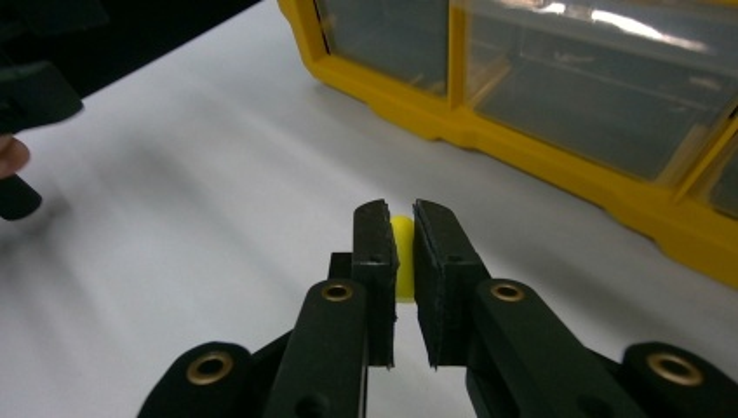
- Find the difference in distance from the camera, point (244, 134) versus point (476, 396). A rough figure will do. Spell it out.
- twenty-two centimetres
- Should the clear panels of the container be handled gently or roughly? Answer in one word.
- Gently
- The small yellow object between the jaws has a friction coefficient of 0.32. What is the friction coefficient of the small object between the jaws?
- 0.32
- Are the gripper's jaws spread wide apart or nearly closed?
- The gripper's jaws are nearly closed.
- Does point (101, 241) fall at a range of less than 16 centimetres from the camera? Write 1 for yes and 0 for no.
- 0
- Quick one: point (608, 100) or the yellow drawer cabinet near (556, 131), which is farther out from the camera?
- the yellow drawer cabinet near (556, 131)
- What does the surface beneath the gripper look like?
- It is a plain, smooth, white or light grey surface.
